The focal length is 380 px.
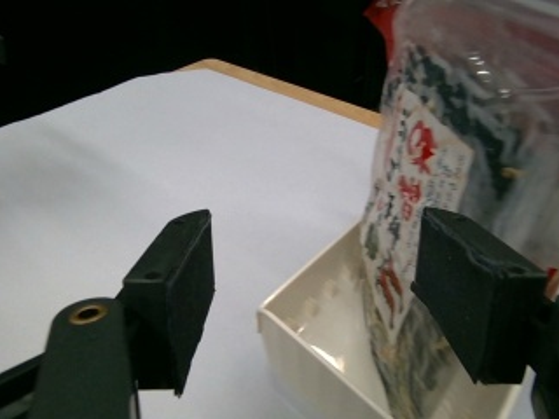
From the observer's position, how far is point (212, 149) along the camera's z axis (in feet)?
1.655

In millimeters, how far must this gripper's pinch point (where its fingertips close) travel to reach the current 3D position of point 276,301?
161

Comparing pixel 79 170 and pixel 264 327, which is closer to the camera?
pixel 264 327

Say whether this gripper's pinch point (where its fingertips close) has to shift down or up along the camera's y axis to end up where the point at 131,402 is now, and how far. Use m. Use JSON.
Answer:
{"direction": "down", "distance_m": 0.018}

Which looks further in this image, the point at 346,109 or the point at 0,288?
the point at 346,109

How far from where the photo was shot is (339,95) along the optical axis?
1.793m

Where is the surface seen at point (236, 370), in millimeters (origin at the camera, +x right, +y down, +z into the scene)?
(-31, 118, 276)

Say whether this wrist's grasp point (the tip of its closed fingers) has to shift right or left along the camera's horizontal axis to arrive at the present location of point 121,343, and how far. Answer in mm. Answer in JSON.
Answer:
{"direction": "left", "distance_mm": 35}

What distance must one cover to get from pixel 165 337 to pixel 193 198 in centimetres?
36.8

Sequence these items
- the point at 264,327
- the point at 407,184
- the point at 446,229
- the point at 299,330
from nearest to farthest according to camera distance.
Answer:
the point at 446,229, the point at 407,184, the point at 264,327, the point at 299,330

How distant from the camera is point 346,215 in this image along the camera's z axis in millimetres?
400

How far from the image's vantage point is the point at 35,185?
0.452 meters

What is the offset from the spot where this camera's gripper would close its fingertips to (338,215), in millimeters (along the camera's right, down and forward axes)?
(52, 0, 288)

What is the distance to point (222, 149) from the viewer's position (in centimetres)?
50.4

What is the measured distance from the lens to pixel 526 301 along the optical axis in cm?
6.9

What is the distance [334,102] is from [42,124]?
453mm

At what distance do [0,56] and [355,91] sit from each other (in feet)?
5.253

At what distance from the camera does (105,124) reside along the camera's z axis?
561 millimetres

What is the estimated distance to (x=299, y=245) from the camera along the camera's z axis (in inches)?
14.57

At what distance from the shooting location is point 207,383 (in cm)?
27.0

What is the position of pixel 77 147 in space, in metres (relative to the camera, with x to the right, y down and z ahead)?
(-0.272, -0.084, 0.513)

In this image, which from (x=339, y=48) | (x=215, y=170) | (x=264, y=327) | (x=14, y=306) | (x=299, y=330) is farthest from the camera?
(x=339, y=48)

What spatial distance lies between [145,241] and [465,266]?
34.6 cm

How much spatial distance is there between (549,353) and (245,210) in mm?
356

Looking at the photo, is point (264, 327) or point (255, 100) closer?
point (264, 327)

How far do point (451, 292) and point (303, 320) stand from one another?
0.225m

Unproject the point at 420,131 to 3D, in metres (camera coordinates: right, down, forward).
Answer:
(0.070, -0.039, 0.188)
